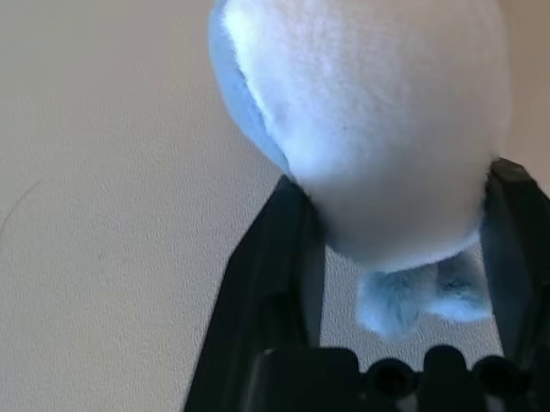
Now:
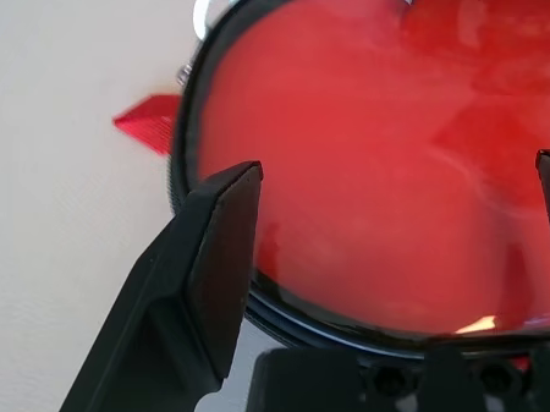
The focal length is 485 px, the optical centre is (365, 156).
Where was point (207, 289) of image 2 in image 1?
on the gripper
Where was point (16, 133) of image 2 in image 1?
out of view
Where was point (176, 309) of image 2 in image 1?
on the gripper
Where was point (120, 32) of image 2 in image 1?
out of view
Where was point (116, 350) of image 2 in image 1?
on the gripper
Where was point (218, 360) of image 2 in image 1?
on the gripper
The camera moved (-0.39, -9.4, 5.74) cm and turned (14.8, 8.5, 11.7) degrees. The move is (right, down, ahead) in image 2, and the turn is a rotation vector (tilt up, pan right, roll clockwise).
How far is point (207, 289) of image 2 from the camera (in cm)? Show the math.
Match in image 1: it moves with the camera, so can't triangulate
Depth: about 8.4 cm
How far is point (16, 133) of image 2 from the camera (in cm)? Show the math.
Match in image 1: out of view, so can't triangulate
Depth: about 18.7 cm
